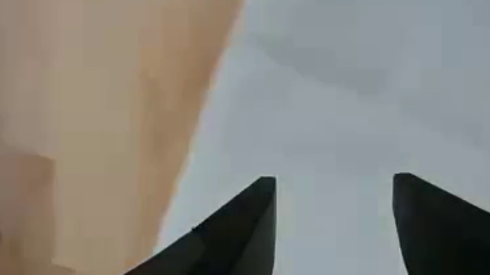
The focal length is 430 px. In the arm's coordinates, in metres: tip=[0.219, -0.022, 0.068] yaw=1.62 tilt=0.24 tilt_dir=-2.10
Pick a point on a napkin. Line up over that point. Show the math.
Napkin: at (399, 76)
Going straight down, the gripper lands at: (358, 123)
Gap right in the image ≈ 0.016 m
Gap up in the image ≈ 0.021 m
Image right, in the arm's axes = (cos(yaw), sin(yaw)) = (cos(1.62), sin(1.62)) = (-0.049, 0.999)
Image up, in the arm's axes = (-sin(yaw), cos(yaw)) = (-0.999, -0.049)
Move = gap right × image right + gap up × image up = 0.016 × (-0.049, 0.999) + 0.021 × (-0.999, -0.049) = (-0.022, 0.015) m
Goal = tip + move = (0.219, -0.022) + (-0.022, 0.015) = (0.197, -0.007) m
Distance to move = √((-0.022)² + 0.015²) = 0.027 m
Lined up before the move (within 0.02 m)? 0.027 ≥ 0.02, so no
